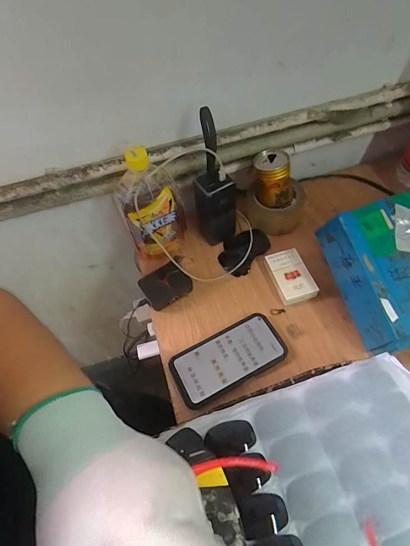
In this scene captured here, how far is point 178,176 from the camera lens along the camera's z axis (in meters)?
0.577

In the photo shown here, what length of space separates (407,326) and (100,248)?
0.565 meters

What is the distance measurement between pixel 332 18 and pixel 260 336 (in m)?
0.454

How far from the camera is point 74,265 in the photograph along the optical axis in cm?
71.0

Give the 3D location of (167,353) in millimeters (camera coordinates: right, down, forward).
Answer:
(-57, 122, 494)

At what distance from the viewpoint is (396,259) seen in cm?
42.6

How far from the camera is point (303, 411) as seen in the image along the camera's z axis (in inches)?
13.60

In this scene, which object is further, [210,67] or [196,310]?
[196,310]

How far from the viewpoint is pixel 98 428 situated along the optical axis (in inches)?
8.31

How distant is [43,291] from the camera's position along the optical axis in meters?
0.751

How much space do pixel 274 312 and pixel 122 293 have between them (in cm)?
46.8

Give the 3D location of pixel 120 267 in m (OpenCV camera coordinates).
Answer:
(-0.197, -0.013, 0.764)

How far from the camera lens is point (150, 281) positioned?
0.531 metres

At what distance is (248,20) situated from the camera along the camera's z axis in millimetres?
372

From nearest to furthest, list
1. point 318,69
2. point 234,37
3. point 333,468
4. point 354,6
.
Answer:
point 333,468, point 234,37, point 354,6, point 318,69

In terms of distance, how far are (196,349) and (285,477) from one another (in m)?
0.210

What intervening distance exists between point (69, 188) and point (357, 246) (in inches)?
16.99

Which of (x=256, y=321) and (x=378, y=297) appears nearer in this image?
(x=378, y=297)

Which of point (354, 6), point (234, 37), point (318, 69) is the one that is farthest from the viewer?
point (318, 69)

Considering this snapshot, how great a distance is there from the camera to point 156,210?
48.8 centimetres

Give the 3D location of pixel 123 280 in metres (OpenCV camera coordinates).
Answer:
(-0.203, 0.020, 0.814)

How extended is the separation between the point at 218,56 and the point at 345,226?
0.269 meters

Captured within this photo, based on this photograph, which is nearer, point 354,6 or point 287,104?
point 354,6
